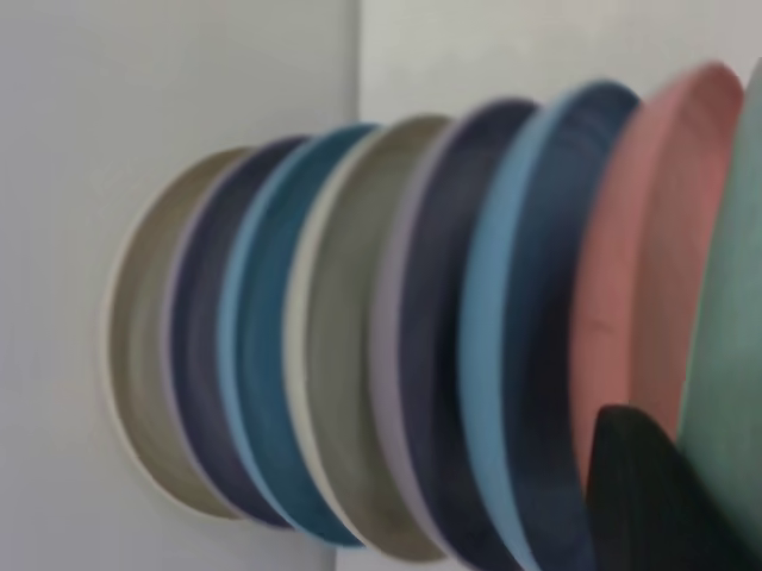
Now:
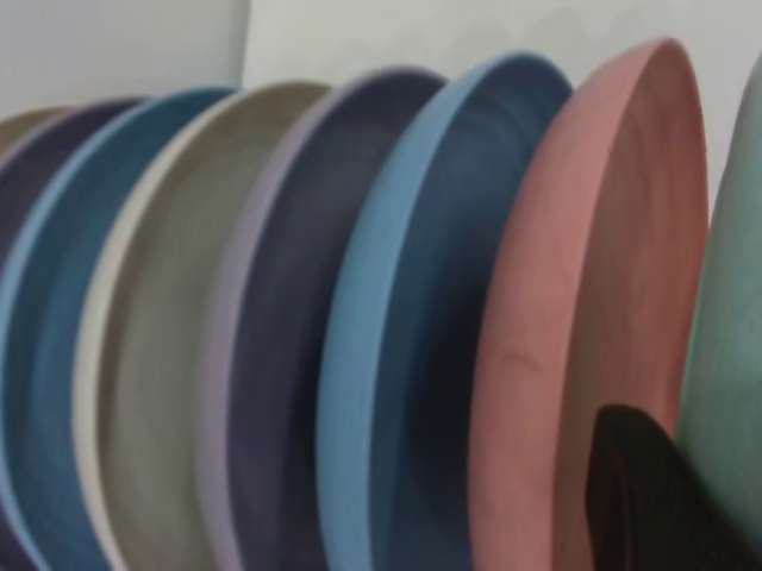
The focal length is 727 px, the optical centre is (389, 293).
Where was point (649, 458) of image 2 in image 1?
on the gripper
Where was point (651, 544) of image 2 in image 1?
on the gripper
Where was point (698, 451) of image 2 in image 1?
on the gripper
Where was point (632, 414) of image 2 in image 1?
on the gripper
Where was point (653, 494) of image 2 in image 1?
on the gripper
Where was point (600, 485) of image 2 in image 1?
on the gripper
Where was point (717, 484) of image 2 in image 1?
on the gripper
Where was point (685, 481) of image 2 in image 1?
on the gripper
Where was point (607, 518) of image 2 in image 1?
on the gripper
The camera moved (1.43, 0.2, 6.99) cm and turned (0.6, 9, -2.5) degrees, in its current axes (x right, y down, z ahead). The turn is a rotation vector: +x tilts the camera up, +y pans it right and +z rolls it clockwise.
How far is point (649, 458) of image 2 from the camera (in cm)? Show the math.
Same point in image 1: it moves with the camera, so can't triangulate
Estimated depth ≈ 10.7 cm
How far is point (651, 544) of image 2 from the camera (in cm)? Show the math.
Same point in image 1: it moves with the camera, so can't triangulate
Estimated depth ≈ 8.8 cm
